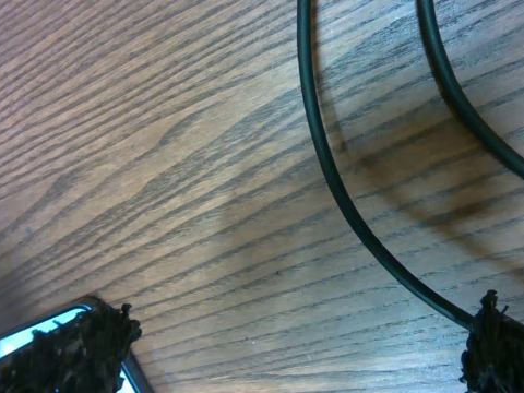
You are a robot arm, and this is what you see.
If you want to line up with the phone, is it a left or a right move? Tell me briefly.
Left, judging by the image.

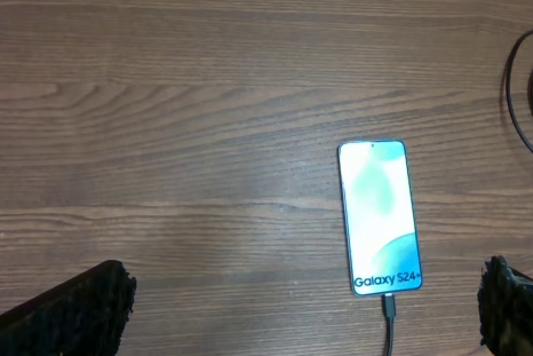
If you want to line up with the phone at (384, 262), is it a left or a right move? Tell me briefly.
Right, judging by the image.

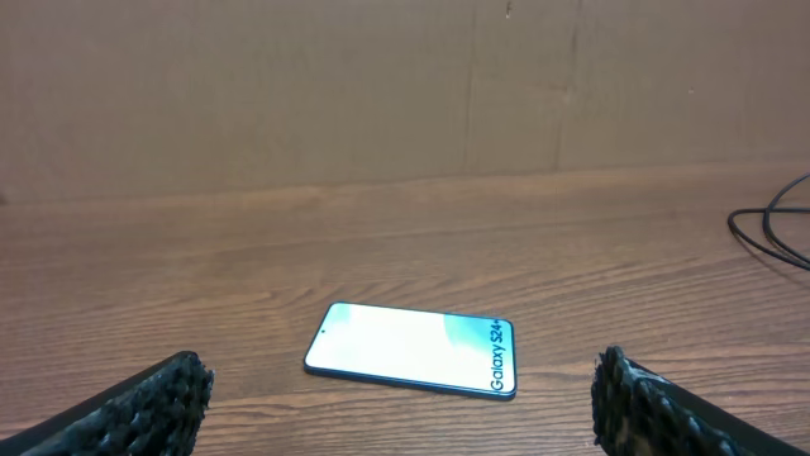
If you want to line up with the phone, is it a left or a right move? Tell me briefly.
Left, judging by the image.

